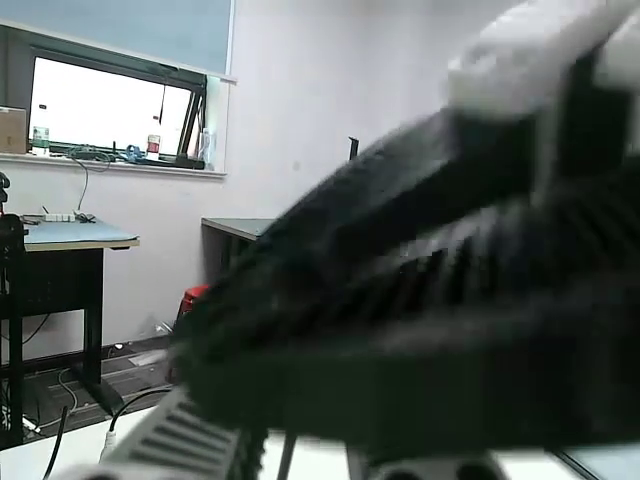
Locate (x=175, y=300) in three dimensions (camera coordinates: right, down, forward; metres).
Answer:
(-0.776, 0.306, 2.414)

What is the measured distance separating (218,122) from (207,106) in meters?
0.104

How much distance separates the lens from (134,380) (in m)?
2.030

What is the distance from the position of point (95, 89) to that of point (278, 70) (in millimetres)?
971

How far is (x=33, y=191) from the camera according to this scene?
1.940 m

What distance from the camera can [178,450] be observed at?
0.083 meters

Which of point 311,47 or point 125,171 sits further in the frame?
point 311,47

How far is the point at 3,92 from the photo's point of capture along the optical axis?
1847mm

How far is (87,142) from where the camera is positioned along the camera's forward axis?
6.863 ft

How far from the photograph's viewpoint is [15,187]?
189.9cm

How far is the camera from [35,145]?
1.962 m

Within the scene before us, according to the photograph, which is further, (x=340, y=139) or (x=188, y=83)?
(x=340, y=139)

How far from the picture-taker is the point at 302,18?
261.0 cm

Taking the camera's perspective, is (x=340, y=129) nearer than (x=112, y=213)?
No

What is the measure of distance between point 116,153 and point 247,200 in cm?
72.2

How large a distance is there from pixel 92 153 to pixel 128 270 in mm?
577

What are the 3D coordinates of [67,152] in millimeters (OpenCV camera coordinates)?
(-1138, -408, 2037)

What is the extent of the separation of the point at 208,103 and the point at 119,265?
94.9 cm

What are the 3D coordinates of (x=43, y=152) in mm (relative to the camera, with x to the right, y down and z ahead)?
(-1211, -396, 1980)

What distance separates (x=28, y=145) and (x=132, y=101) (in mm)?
503

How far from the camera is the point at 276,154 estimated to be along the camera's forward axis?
2654 millimetres
